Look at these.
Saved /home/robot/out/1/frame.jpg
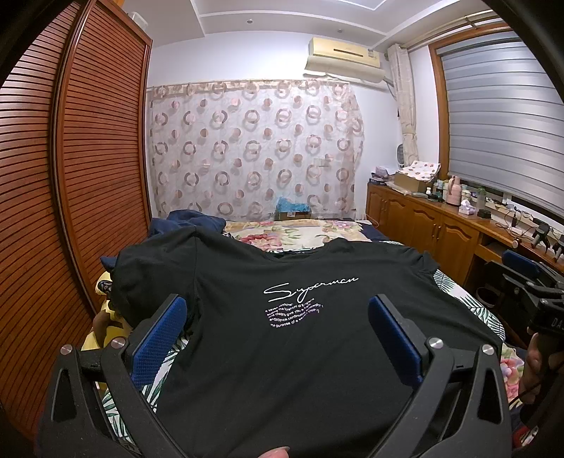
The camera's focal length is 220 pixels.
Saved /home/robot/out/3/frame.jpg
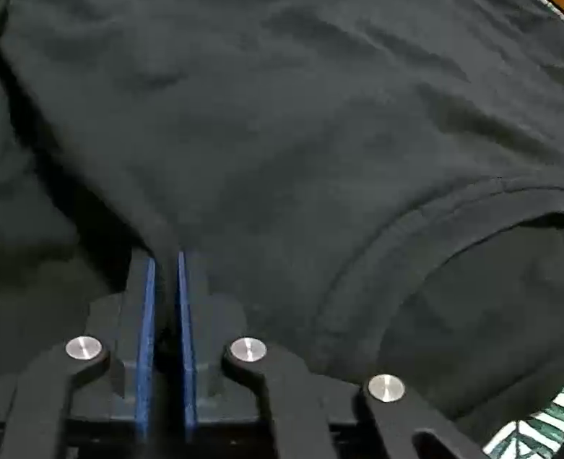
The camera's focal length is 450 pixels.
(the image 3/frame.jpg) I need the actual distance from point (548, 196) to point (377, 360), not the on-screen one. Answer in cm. 11
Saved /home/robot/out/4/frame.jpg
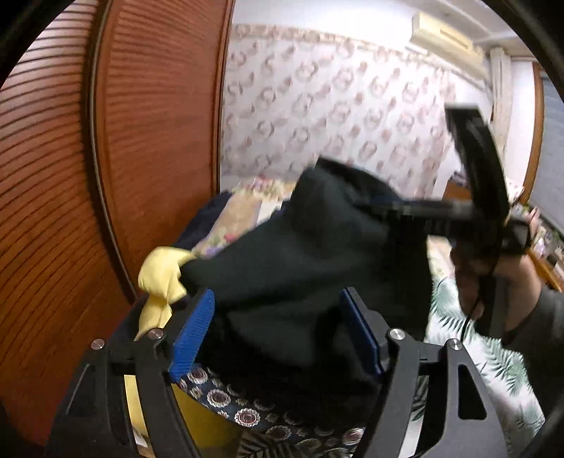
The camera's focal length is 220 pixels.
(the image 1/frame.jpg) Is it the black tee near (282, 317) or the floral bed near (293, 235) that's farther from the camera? floral bed
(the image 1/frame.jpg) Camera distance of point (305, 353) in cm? 26
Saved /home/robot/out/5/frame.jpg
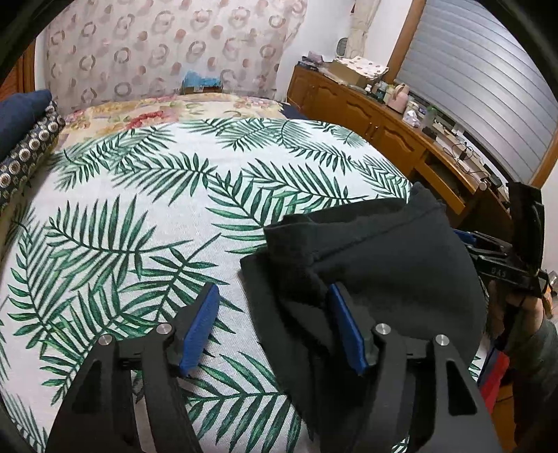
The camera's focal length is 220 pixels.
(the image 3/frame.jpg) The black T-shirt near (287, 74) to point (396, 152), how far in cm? 6
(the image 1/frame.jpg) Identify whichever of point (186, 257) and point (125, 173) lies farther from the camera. point (125, 173)
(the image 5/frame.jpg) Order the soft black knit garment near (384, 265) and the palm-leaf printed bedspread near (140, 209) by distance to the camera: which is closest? soft black knit garment
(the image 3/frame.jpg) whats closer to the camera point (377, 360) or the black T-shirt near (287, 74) point (377, 360)
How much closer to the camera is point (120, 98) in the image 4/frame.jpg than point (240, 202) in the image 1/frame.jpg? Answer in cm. 187
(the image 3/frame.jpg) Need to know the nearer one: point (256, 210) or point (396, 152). point (256, 210)
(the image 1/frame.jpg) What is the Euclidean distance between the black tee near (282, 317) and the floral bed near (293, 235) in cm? 110
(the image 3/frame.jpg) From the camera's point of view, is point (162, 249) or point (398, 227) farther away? point (398, 227)
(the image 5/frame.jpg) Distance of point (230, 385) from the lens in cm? 10
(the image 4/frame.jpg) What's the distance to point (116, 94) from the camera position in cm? 33
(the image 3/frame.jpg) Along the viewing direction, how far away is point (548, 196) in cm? 17
